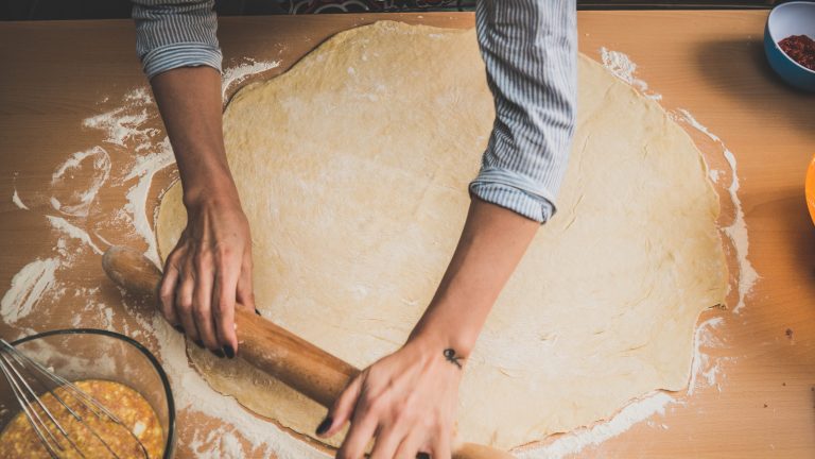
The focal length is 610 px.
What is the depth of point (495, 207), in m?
0.481
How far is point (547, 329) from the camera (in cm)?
55.3
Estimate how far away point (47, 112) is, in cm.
68.5
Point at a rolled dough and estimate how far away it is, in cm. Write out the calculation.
Position in the image: (403, 217)
Endpoints: (174, 187), (722, 302)
Size in pixels = sqrt((722 - 174)^2 + (302 - 187)^2) = 560 px
Physical size ≈ 55.0 cm
Distance from the camera = focal length * physical size / size in pixels = 610 * 55.0 / 560 = 59.9 cm
